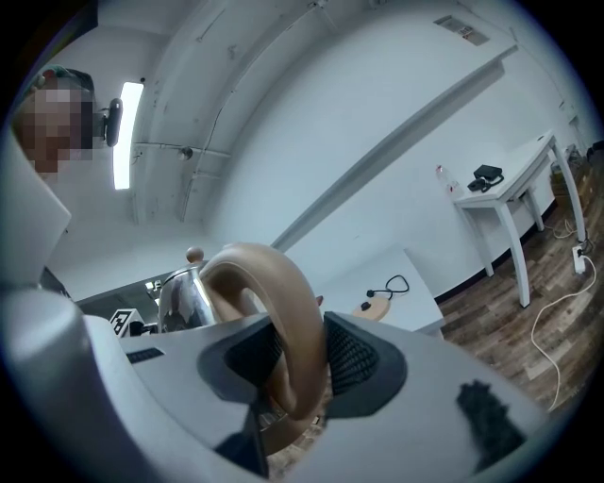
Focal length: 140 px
Please tell me the depth of the spot at pixel 244,160 as seen from the camera. I need it in meters. A rough figure will do.
1.7 m.
What's farther from the viewpoint: the spot at pixel 185,155 or the spot at pixel 173,228?
The spot at pixel 173,228.
If you measured from the camera, would the spot at pixel 306,182 or the spot at pixel 317,239 be closer?
The spot at pixel 306,182.
For this photo, is the spot at pixel 201,214 or the spot at pixel 247,199 closer to the camera?
The spot at pixel 247,199.
Could you work out the distance between the spot at pixel 317,239 and the spot at pixel 201,214? I need it in meters. A rough figure will do.
2.6 m.
Give an estimate of the distance between the spot at pixel 244,160 and the spot at pixel 185,155. I need it in meters. A rough figure will do.
0.8 m.
